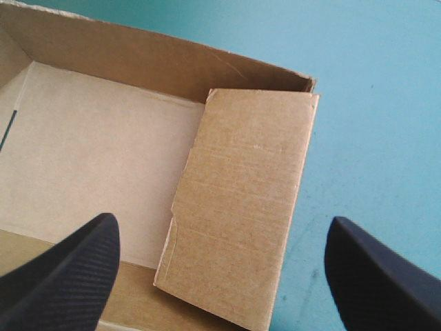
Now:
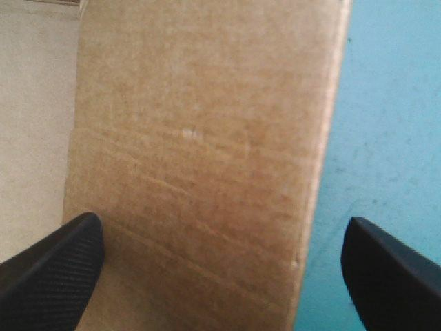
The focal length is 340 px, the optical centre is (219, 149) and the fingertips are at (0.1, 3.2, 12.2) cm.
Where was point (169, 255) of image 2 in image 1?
[242, 193]
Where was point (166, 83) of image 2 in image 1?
[248, 129]
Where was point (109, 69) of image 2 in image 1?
[220, 123]
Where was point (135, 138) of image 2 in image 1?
[229, 149]
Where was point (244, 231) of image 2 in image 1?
[277, 178]
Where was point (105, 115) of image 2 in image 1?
[214, 141]
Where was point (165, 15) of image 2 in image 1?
[251, 106]
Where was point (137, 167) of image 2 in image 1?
[229, 160]
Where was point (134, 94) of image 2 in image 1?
[232, 133]
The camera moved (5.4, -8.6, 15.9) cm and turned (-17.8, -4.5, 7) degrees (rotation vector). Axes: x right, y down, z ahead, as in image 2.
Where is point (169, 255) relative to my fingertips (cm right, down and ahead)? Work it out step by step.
Same point in image 1: (242, 193)
Lens distortion: small
Corrected for the turn = (242, 193) rotated by (17.8, 4.5, -7) degrees = (268, 82)
Parallax in y = 82 - 255 = -173 px
Pixels from centre = 82 - 149 = -67 px
Depth = (focal length * move down - pixels from centre * move ahead) / parallax = (340 * (-8.6) - (-67) * 15.9) / (-173) = (-2924 - (-1065.3)) / (-173) = -1858.7 / (-173) = 10.7 cm
Right of the camera = (x - centre x) * depth / focal length = (169 - 219) * 10.7 / 340 = -1.6 cm
Down from the camera = (y - centre y) * depth / focal length = (255 - 149) * 10.7 / 340 = 3.3 cm
Offset = (right, down, depth) - fingertips = (-1.6, 3.3, 10.7) - (0.1, 3.2, 12.2) = (-1.7, 0.1, -1.5) cm
Is that point where the fingertips would close? yes
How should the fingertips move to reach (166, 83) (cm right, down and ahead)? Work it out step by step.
Same point in image 1: (248, 129)
Lens distortion: small
Corrected for the turn = (248, 129) rotated by (17.8, 4.5, -7) degrees = (269, 11)
Parallax in x = 269 - 166 = 103 px
Pixels from centre = 269 - 219 = 50 px
Depth = (focal length * move right - pixels from centre * move ahead) / parallax = (340 * 5.4 - 50 * 15.9) / 103 = (1836 - 795) / 103 = 1041 / 103 = 10.1 cm
Right of the camera = (x - centre x) * depth / focal length = (166 - 219) * 10.1 / 340 = -1.6 cm
Down from the camera = (y - centre y) * depth / focal length = (83 - 149) * 10.1 / 340 = -2.0 cm
Offset = (right, down, depth) - fingertips = (-1.6, -2.0, 10.1) - (0.1, 3.2, 12.2) = (-1.7, -5.2, -2.1) cm
Is that point where the fingertips would close? no
